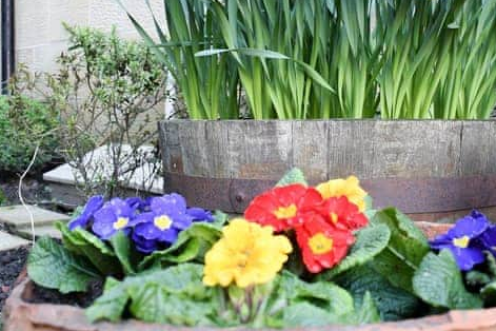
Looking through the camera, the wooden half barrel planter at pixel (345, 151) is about 145.8 cm away.
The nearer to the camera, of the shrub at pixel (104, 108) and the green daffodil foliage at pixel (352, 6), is the green daffodil foliage.
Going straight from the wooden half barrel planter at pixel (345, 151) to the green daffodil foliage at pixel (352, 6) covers 23.5 cm.
